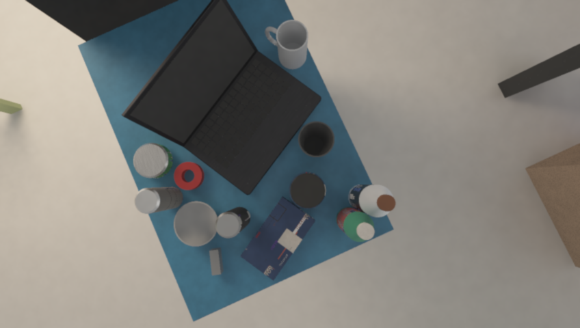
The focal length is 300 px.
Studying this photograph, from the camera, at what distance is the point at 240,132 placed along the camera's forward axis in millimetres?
736

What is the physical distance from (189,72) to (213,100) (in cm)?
10.7

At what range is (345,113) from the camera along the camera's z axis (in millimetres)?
1669

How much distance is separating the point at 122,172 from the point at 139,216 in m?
0.268

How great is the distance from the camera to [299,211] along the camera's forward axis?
2.327 feet

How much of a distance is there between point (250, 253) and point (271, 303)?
1055 millimetres

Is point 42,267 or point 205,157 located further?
point 42,267

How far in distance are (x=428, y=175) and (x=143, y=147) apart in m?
1.452

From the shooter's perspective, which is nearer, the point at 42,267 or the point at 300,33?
the point at 300,33

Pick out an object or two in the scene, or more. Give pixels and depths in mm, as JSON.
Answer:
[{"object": "bowl", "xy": [195, 223], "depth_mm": 732}, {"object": "mug", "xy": [291, 40], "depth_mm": 746}, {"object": "jar", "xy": [307, 190], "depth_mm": 639}, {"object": "cup", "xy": [316, 139], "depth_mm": 740}]

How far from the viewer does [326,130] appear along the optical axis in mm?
659

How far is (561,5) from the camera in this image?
1.687 meters

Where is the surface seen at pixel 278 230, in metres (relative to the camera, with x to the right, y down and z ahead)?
(-0.028, 0.158, 0.707)

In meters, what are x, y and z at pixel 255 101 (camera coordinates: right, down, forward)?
(-0.086, -0.155, 0.740)

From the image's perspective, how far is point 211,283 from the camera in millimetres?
726

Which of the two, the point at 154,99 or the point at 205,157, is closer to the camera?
the point at 154,99

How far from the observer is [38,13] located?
5.699 ft

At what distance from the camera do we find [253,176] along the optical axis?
2.391ft
